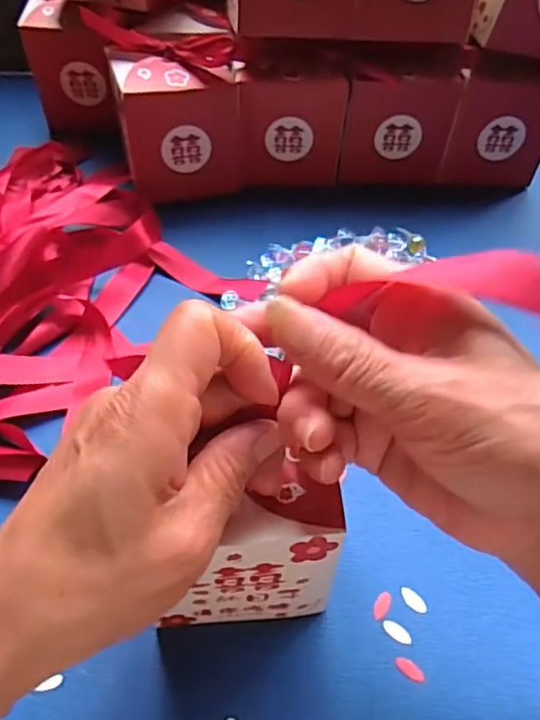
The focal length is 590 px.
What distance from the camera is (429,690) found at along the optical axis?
9.79 inches

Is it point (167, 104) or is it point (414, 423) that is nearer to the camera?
point (414, 423)

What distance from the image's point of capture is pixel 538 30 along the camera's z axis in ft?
1.374

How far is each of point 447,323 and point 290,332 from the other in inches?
1.96

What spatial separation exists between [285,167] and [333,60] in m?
0.083

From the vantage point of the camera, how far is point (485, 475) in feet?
0.544

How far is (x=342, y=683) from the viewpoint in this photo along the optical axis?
251 millimetres

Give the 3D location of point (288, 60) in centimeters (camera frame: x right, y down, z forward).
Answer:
(1.3, -21.2, 42.7)

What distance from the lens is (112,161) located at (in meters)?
0.510

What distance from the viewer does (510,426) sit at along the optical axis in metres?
0.161

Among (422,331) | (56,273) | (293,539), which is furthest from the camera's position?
(56,273)

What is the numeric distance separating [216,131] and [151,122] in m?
0.047

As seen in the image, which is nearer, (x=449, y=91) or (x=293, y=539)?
(x=293, y=539)

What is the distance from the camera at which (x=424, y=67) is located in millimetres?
433

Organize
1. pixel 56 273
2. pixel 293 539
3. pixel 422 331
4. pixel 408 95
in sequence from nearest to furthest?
pixel 422 331 → pixel 293 539 → pixel 56 273 → pixel 408 95

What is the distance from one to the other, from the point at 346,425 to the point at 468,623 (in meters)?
0.132

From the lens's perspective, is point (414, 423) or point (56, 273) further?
point (56, 273)

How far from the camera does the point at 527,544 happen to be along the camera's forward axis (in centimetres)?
17.9

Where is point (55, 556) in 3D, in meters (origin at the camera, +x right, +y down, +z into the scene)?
(-0.058, 0.053, 0.159)

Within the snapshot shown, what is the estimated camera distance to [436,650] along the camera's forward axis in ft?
0.854

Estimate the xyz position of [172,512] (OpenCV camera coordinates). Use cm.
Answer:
(-2.9, 4.5, 17.4)

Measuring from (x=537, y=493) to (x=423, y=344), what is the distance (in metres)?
0.055

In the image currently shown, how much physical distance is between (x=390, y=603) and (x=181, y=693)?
10.3cm
